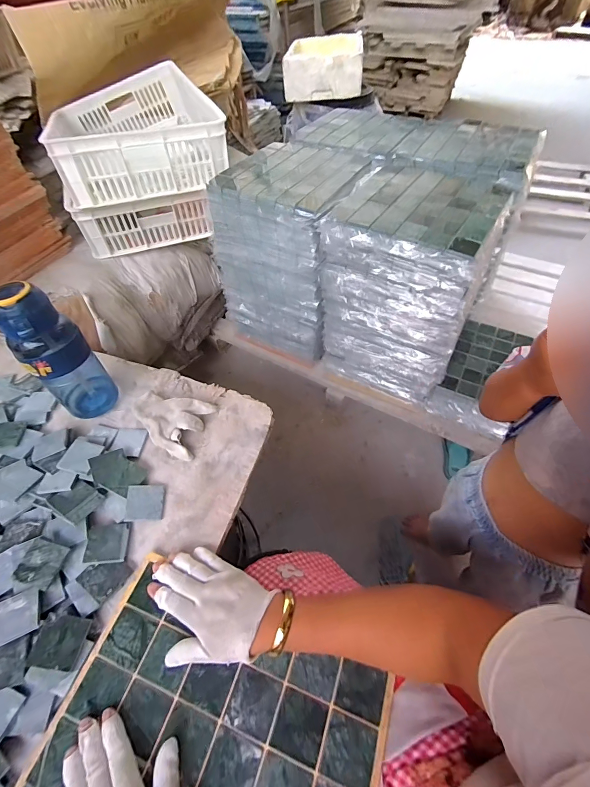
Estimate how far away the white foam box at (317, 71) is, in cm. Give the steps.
Edges: (282, 67), (362, 67)
Real size ~ 31.6 cm
Apparent size = 362 - 282 = 80 px
Focal length ~ 340 px
Depth = focal length * real size / apparent size = 340 * 31.6 / 80 = 134.3 cm
